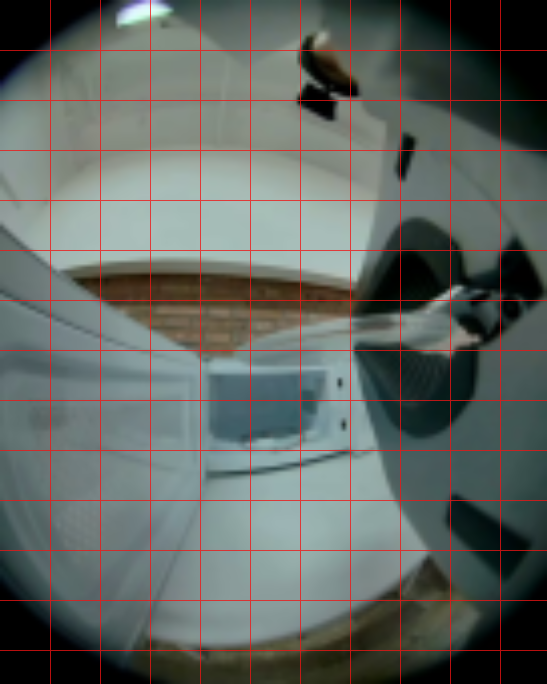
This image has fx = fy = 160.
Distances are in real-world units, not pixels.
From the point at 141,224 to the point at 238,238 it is 523 millimeters.
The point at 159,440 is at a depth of 163 millimeters.
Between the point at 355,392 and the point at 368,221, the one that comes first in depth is the point at 355,392.
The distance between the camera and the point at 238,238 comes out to 659 millimeters.
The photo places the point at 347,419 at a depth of 334 millimeters.
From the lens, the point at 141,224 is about 578 millimeters away.
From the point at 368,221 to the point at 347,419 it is 1397 millimeters.
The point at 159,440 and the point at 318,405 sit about 348 millimeters from each other.
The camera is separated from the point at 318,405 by 384 millimeters.
